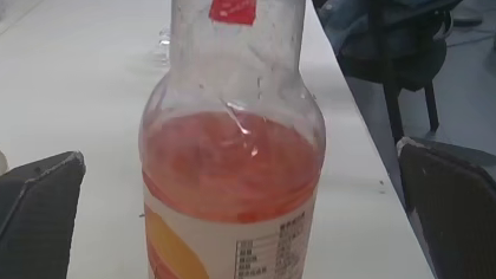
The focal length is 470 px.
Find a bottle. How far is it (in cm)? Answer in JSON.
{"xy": [232, 135], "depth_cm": 13.6}
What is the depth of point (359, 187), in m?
0.318
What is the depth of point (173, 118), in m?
0.143
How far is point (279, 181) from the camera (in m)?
0.137
